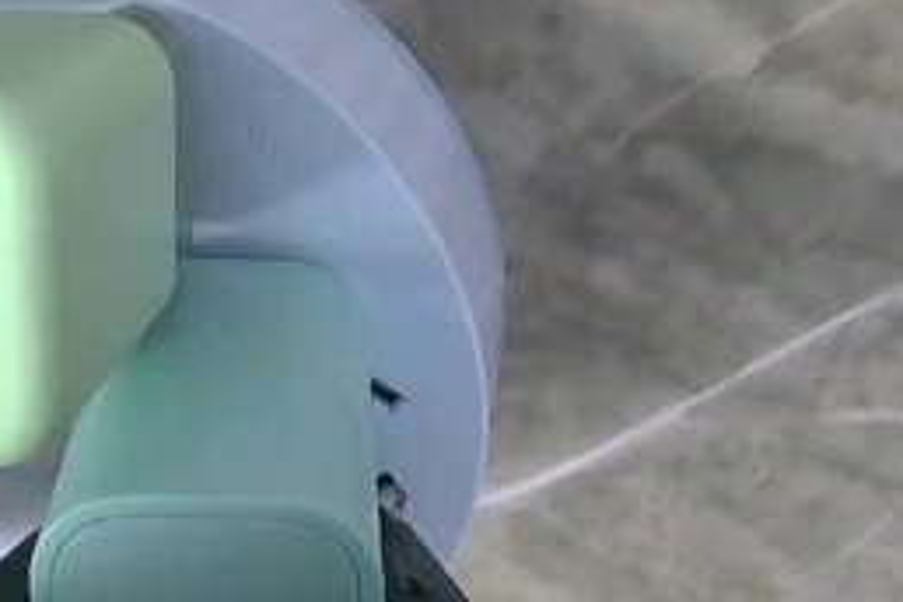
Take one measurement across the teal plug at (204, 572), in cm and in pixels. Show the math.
Physical size ~ 2.7 cm
Edge pixels: (33, 572), (379, 572)
Apparent size = 379 - 33 = 346 px
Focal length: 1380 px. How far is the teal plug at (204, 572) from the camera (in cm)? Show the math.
Distance = focal length * physical size / apparent size = 1380 * 2.7 / 346 = 10.8 cm
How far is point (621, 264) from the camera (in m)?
0.209
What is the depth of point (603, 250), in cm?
20.9
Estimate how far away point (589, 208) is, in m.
0.207
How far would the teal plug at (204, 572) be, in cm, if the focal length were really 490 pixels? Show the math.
Distance = focal length * physical size / apparent size = 490 * 2.7 / 346 = 3.8 cm
